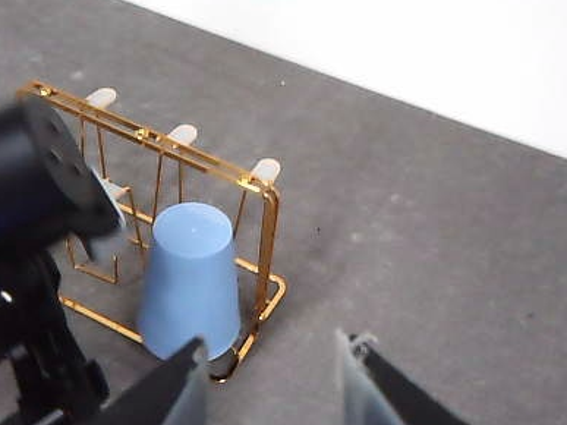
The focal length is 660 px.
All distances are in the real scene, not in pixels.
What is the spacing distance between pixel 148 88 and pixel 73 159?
1.657 feet

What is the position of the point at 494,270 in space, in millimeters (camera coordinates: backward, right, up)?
(-675, 216, -59)

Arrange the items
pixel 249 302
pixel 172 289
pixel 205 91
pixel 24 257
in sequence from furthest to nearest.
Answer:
pixel 205 91
pixel 249 302
pixel 172 289
pixel 24 257

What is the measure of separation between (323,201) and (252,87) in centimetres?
21.5

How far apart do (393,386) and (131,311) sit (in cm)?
50.1

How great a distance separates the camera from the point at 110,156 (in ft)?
2.362

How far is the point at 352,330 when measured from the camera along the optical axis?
60.0 centimetres

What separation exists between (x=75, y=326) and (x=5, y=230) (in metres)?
0.287

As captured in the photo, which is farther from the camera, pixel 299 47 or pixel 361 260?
pixel 299 47

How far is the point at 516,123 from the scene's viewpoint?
836 mm

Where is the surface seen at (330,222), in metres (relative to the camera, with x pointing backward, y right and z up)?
(-0.694, 0.049, -0.010)

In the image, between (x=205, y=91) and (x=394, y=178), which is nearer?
(x=394, y=178)

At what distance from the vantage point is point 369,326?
1.985 feet

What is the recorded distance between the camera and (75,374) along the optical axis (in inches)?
13.97

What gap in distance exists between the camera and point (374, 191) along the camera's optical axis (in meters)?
0.737

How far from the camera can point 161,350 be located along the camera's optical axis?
0.502m

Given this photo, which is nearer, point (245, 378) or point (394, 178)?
point (245, 378)

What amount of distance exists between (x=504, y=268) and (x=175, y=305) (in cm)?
37.0

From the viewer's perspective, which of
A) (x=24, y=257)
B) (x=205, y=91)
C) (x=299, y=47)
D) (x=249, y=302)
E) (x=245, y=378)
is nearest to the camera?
(x=24, y=257)

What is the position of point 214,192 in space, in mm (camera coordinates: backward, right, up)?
(-704, -73, 21)

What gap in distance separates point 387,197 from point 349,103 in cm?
17.5

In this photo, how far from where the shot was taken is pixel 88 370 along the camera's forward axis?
0.370 m

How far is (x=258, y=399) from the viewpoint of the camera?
1.759 feet
